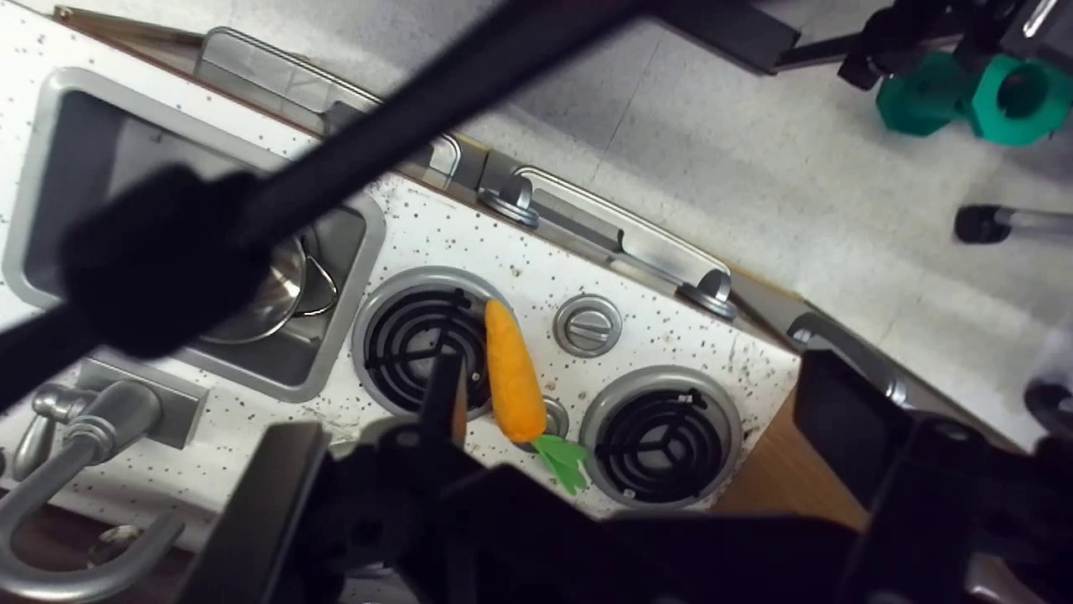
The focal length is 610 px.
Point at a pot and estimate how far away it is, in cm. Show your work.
Location: (282, 299)
Endpoints: (212, 342), (321, 264)
Apparent size = √((321 - 212)² + (342 - 264)²) = 134 px
True size ≈ 10.8 cm
Depth = focal length × true size / apparent size = 610 × 10.8 / 134 = 49.2 cm
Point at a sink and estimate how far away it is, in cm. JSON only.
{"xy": [37, 184], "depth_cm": 44.9}
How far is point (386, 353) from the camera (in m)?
0.48
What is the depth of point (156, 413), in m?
0.49
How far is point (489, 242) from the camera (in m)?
0.46
